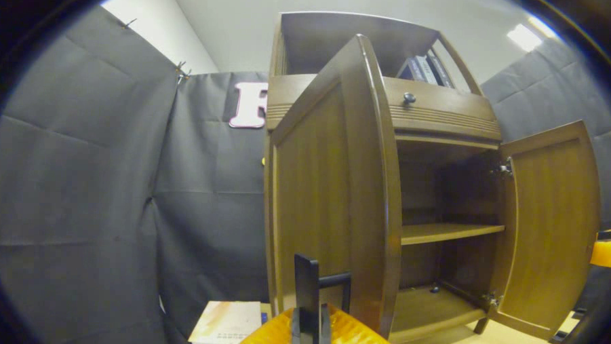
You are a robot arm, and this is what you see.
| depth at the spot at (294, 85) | 41 centimeters. |
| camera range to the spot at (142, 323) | 46 centimeters. |
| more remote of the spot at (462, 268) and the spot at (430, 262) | The spot at (430, 262). |
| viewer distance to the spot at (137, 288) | 53 centimeters. |
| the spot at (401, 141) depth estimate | 41 centimeters. |
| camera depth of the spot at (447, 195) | 64 centimeters. |
